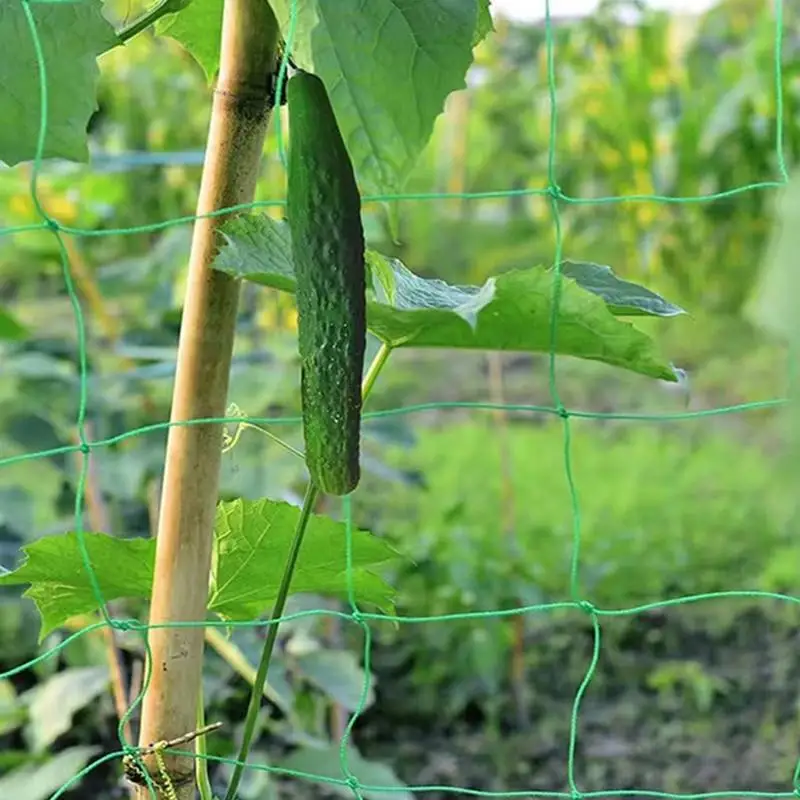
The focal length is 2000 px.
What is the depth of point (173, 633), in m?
0.999
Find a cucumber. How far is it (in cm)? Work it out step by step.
Position in the image: (325, 285)
Edge pixels: (313, 75), (340, 492)
Size in pixels = √((340 − 313)² + (492 − 75)²) = 418 px
True size ≈ 19.1 cm
Depth = focal length × true size ÷ size in pixels = 2000 × 19.1 ÷ 418 = 91.4 cm
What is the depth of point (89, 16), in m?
0.991
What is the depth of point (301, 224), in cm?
91.5
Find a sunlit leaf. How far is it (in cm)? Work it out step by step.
Position in the image: (466, 306)
Edge pixels: (222, 254), (670, 366)
Size in pixels = √((670 − 222)² + (366 − 254)²) = 462 px
True size ≈ 21.8 cm
Depth = focal length × true size ÷ size in pixels = 2000 × 21.8 ÷ 462 = 94.4 cm
